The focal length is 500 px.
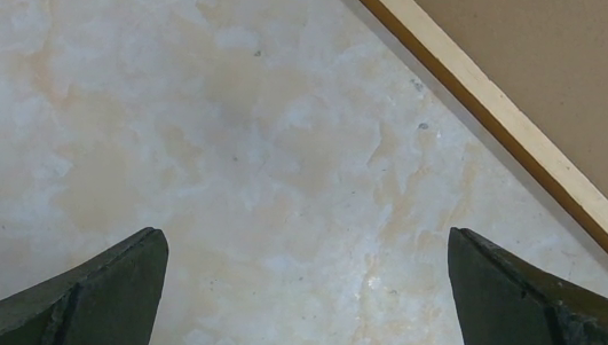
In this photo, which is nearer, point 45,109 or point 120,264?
point 120,264

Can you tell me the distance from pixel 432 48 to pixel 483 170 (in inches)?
3.19

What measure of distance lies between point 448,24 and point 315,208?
0.139m

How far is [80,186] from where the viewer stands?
28.2 centimetres

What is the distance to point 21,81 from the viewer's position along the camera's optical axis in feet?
0.922

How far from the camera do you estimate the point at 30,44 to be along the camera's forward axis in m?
0.282

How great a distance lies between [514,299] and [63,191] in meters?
0.255

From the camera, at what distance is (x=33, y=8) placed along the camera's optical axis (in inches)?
11.14

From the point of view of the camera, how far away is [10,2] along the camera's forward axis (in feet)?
0.925

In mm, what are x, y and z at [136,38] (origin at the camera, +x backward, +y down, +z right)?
(-288, -78, -97)

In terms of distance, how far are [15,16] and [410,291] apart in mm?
281

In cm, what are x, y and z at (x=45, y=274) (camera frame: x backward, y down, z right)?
(-27.9, 5.8, -14.7)

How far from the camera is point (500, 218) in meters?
0.305

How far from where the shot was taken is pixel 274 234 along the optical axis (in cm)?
29.2

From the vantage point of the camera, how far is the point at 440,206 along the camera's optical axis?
302 millimetres

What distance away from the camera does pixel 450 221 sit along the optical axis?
30.2 cm

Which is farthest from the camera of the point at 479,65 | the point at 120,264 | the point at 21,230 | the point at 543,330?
the point at 479,65

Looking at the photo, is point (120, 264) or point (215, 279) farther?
point (215, 279)

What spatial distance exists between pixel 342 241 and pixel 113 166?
14.0cm

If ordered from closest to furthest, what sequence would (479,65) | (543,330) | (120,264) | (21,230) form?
(543,330) → (120,264) → (21,230) → (479,65)

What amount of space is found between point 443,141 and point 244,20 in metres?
0.141

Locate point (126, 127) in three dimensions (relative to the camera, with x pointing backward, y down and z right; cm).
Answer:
(-28.6, -2.6, -10.2)
